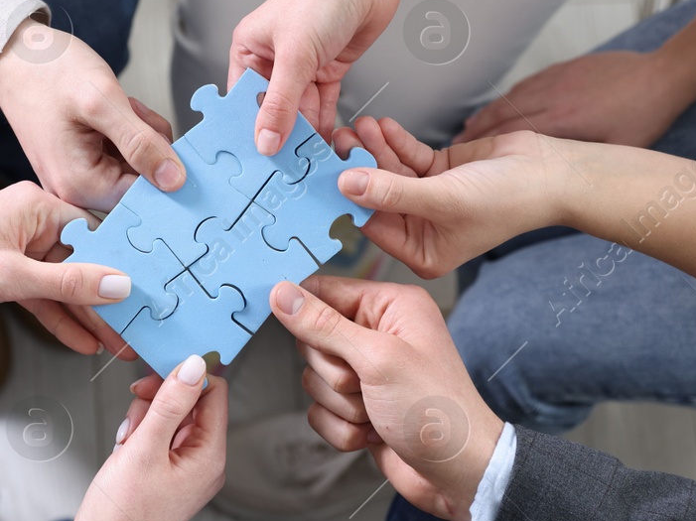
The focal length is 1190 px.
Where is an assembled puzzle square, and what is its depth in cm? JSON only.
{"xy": [218, 232], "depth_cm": 66.4}
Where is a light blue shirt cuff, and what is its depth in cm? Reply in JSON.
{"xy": [491, 487], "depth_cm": 62.2}
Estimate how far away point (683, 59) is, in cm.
83.2
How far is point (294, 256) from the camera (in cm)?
66.5
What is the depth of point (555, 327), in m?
0.781
